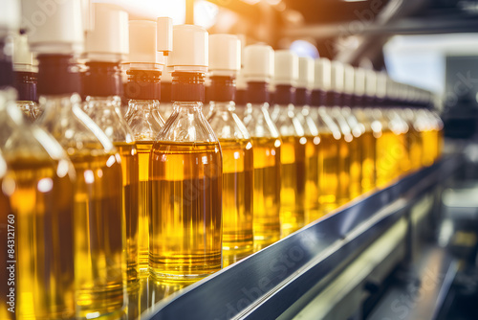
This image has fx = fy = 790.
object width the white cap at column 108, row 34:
0.031 meters
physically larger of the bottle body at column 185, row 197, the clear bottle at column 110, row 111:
the clear bottle
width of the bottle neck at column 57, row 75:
0.036 meters
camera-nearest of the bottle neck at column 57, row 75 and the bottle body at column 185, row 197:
the bottle neck
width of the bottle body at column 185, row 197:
0.057 meters
